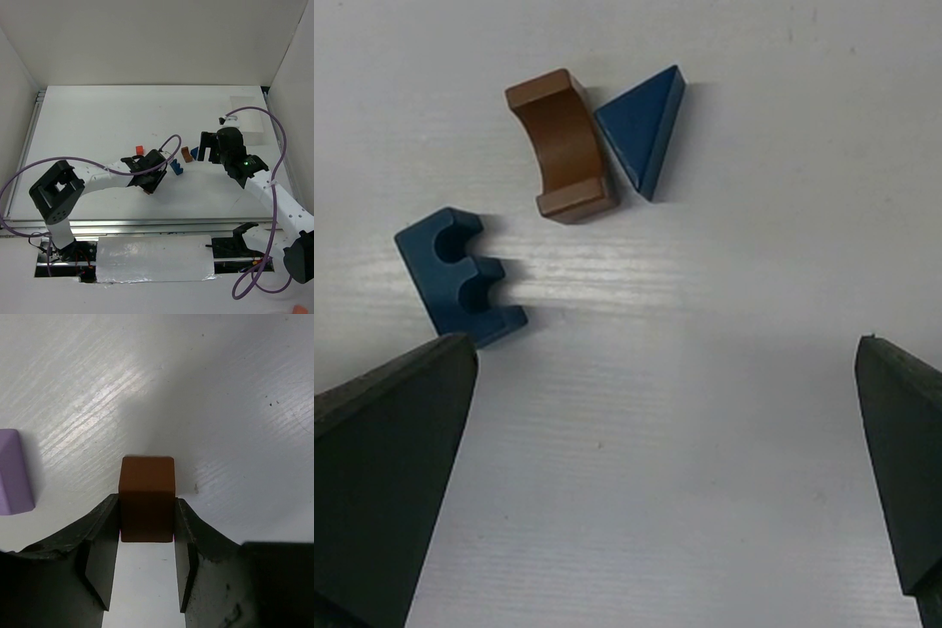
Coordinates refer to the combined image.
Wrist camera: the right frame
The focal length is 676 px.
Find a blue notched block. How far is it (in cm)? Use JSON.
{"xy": [460, 275], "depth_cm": 28.9}
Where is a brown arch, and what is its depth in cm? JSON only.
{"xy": [561, 148], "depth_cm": 30.4}
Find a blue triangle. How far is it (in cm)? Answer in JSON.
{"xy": [649, 126], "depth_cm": 28.1}
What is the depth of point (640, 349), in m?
0.307
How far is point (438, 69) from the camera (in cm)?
32.4
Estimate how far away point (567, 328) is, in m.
0.312
